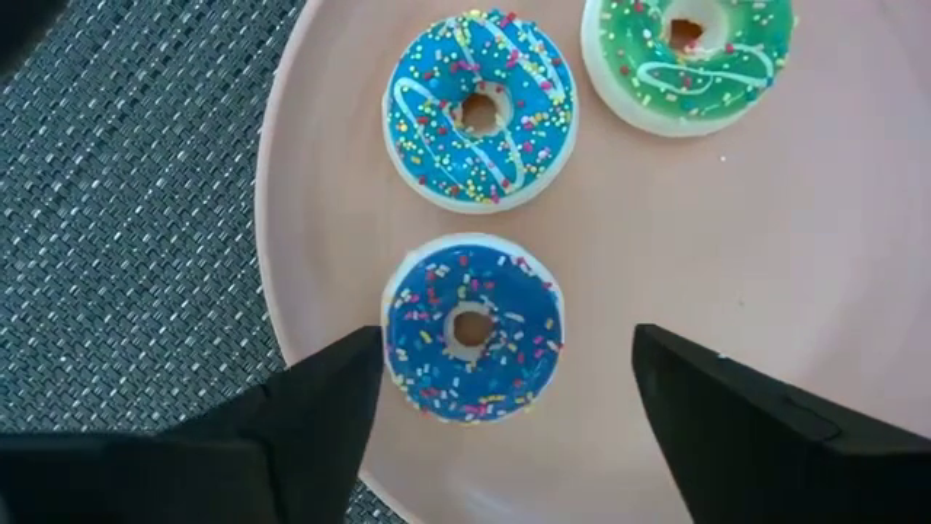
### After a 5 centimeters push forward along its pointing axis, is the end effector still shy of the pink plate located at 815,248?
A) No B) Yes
A)

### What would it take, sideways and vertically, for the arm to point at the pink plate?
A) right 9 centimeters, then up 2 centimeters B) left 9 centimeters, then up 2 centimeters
A)

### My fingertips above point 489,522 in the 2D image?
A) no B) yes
B)

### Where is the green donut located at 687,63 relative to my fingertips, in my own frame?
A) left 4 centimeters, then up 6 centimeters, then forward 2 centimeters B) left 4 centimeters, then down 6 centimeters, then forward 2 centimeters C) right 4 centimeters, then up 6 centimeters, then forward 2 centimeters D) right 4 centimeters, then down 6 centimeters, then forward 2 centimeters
C)

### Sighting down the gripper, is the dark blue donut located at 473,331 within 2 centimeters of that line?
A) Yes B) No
A)

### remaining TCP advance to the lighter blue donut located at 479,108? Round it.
3 centimeters.

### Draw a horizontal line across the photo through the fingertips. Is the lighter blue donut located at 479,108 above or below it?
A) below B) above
B)

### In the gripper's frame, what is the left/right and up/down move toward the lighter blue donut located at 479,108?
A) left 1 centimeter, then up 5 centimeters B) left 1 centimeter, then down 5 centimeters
A)

